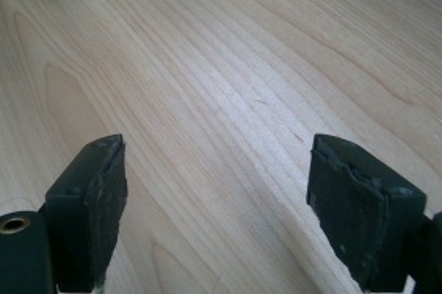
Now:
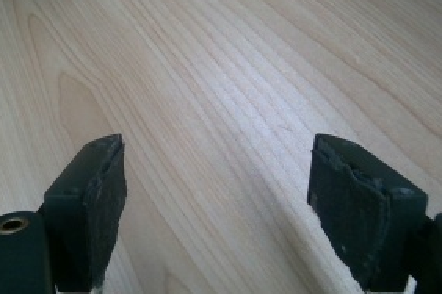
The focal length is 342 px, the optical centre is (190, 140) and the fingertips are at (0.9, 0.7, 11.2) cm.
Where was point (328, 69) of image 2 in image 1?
[299, 46]
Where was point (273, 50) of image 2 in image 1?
[246, 32]
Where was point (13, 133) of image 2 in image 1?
[2, 123]
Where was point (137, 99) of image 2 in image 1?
[120, 84]
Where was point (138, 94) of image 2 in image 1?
[121, 79]
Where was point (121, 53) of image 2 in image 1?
[104, 43]
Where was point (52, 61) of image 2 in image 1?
[38, 54]
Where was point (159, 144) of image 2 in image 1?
[146, 129]
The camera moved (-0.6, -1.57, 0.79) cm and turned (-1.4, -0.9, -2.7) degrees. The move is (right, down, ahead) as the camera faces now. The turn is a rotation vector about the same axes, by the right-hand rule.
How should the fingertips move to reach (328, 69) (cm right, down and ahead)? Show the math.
Same point in image 1: (299, 46)
Lens distortion: small
With the camera's turn undone = (299, 46) rotated by (1.4, 0.9, 2.7) degrees = (310, 42)
Disparity in y = 42 − 69 = -27 px
Pixels from centre = 42 − 140 = -98 px
Depth = (focal length × move down − pixels from centre × move ahead) ÷ disparity = (342 × (-1.57) − (-98) × 0.79) ÷ (-27) = (-536.94 − (-77.42)) ÷ (-27) = -459.52 ÷ (-27) = 17.0 cm
Right of the camera = (x − centre x) × depth ÷ focal length = (328 − 190) × 17.0 ÷ 342 = 6.9 cm
Down from the camera = (y − centre y) × depth ÷ focal length = (69 − 140) × 17.0 ÷ 342 = -3.5 cm
Offset = (right, down, depth) − fingertips = (6.9, -3.5, 17.0) − (0.9, 0.7, 11.2) = (6.0, -4.2, 5.8) cm
Between the fingers? no
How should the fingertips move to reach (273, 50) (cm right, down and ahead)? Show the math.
Same point in image 1: (246, 32)
Lens distortion: small
With the camera's turn undone = (246, 32) rotated by (1.4, 0.9, 2.7) degrees = (257, 25)
Disparity in y = 25 − 50 = -25 px
Pixels from centre = 25 − 140 = -115 px
Depth = (focal length × move down − pixels from centre × move ahead) ÷ disparity = (342 × (-1.57) − (-115) × 0.79) ÷ (-25) = (-536.94 − (-90.85)) ÷ (-25) = -446.09 ÷ (-25) = 17.8 cm
Right of the camera = (x − centre x) × depth ÷ focal length = (273 − 190) × 17.8 ÷ 342 = 4.3 cm
Down from the camera = (y − centre y) × depth ÷ focal length = (50 − 140) × 17.8 ÷ 342 = -4.7 cm
Offset = (right, down, depth) − fingertips = (4.3, -4.7, 17.8) − (0.9, 0.7, 11.2) = (3.4, -5.4, 6.6) cm
Between the fingers? no
